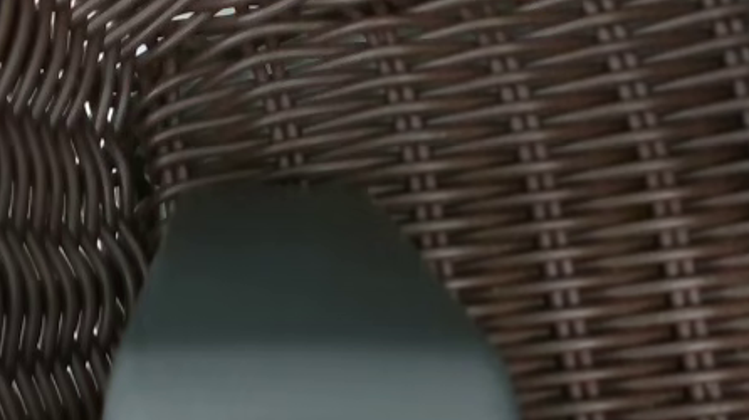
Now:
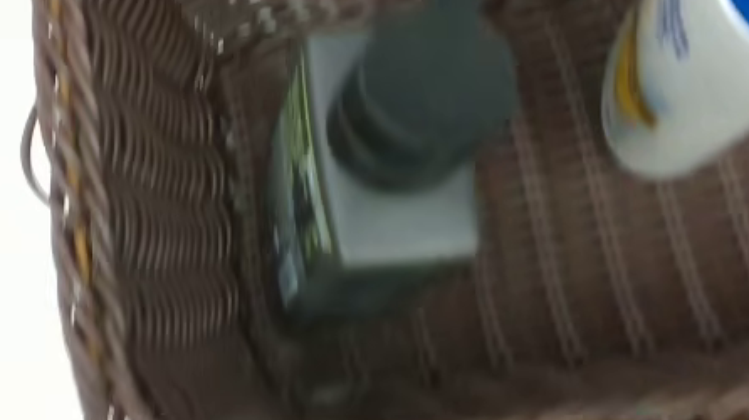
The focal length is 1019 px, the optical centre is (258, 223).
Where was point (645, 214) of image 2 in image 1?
out of view
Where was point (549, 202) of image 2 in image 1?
[713, 326]
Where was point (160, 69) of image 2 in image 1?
[20, 114]
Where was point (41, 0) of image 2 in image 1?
out of view
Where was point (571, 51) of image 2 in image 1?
out of view
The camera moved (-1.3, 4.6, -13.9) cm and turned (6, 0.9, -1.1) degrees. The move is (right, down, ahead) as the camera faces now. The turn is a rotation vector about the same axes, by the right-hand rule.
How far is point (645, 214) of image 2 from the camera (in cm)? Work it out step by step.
Same point in image 1: out of view, so can't triangulate
Depth by eye ~ 32.0 cm
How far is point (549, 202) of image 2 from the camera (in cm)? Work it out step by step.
Same point in image 1: (713, 326)
Lens distortion: small
Without the rotation = (713, 326) rotated by (-6, -0.9, 1.1) degrees = (698, 443)
Shift in y = 443 - 202 = 241 px
Pixels from centre = 443 - 223 = 220 px
Depth = (focal length * move down - pixels from centre * move ahead) / shift = (1019 * 4.6 - 220 * (-13.9)) / 241 = (4687.4 - (-3058)) / 241 = 7745.4 / 241 = 32.1 cm
